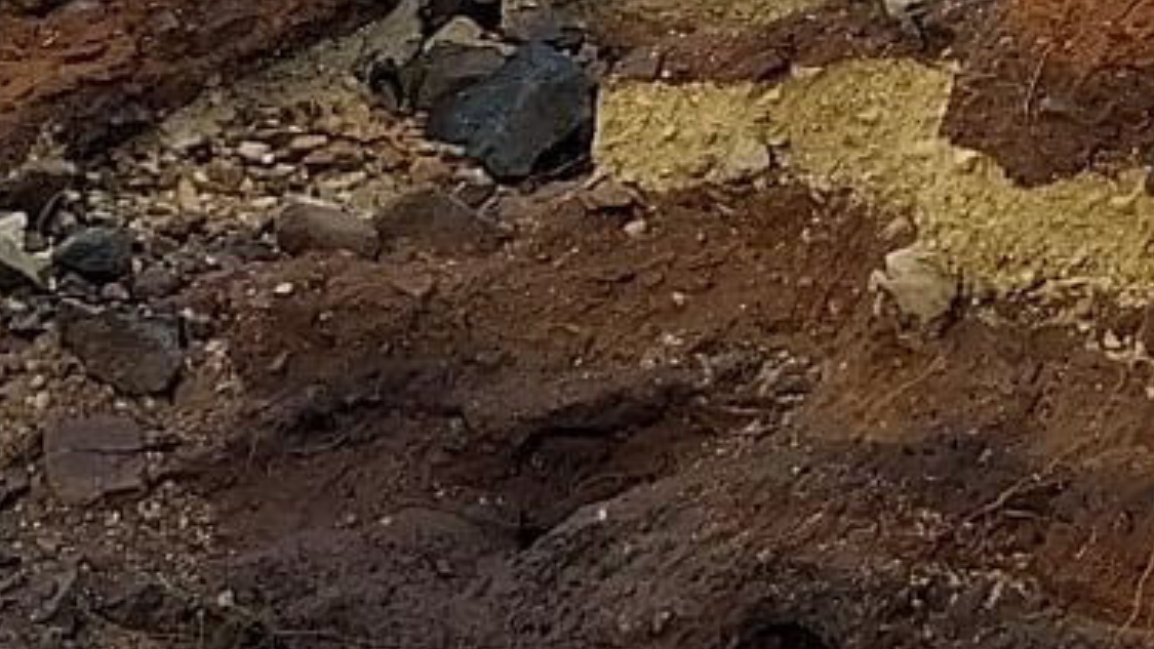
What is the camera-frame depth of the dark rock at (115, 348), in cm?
757.8
